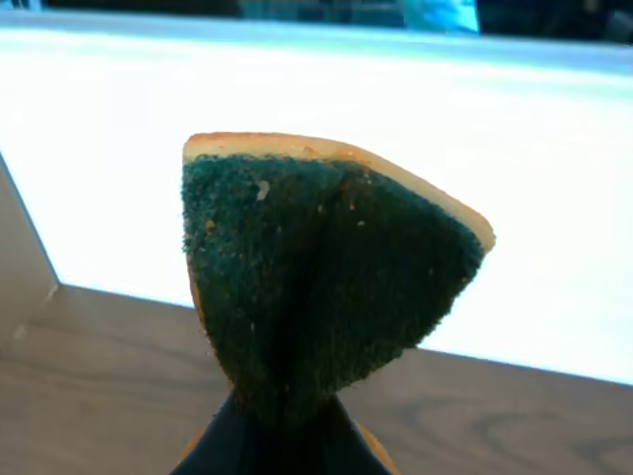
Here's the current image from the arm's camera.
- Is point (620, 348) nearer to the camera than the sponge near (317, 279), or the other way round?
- the sponge near (317, 279)
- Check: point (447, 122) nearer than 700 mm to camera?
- yes
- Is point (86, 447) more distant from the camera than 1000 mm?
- no
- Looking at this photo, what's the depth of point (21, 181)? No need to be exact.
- 491 mm
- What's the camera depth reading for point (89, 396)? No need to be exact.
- 487 mm
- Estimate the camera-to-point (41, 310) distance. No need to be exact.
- 575 mm
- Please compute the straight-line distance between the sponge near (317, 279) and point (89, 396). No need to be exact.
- 532 mm
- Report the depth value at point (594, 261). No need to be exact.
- 443 mm
